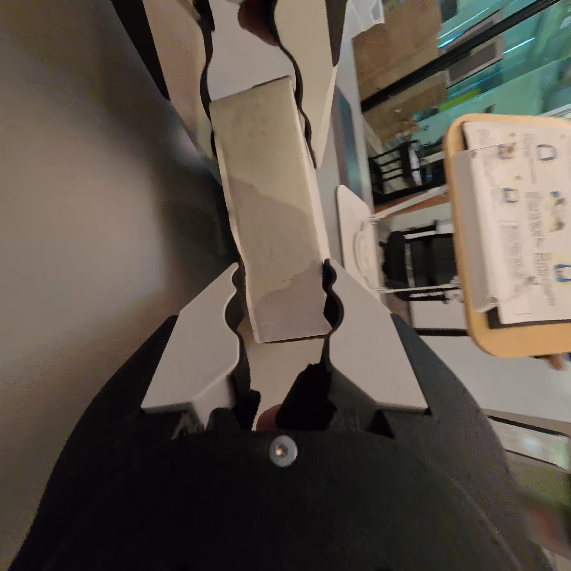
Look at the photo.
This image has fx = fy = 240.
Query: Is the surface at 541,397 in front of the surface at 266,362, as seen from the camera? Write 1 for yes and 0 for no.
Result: 0
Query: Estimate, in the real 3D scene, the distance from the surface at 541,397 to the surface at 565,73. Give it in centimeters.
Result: 464.5
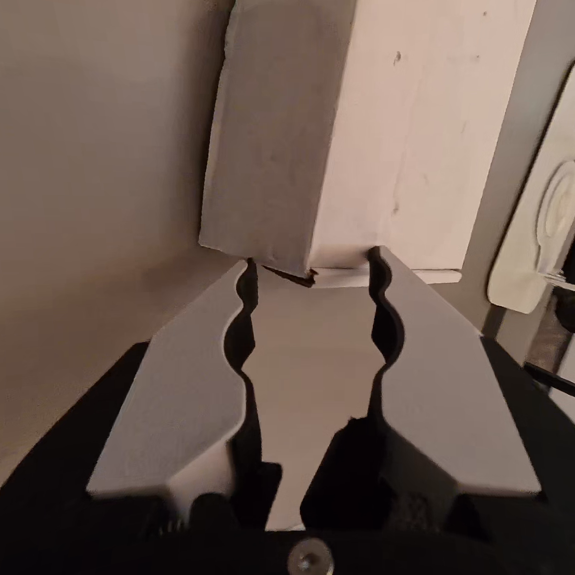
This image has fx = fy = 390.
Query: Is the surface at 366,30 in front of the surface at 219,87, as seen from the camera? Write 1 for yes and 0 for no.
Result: 1
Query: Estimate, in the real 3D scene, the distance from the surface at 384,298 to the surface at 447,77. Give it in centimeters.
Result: 9.4
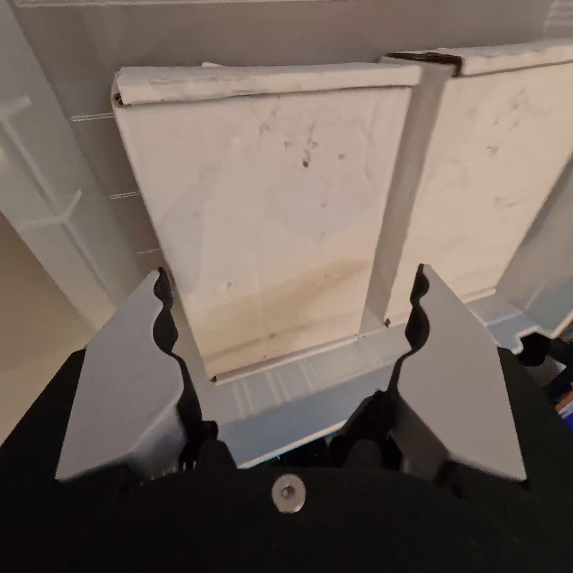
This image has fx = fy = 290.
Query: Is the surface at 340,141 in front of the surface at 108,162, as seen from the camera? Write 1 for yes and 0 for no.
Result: 1
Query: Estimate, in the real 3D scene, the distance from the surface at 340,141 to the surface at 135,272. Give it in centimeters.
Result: 13.8
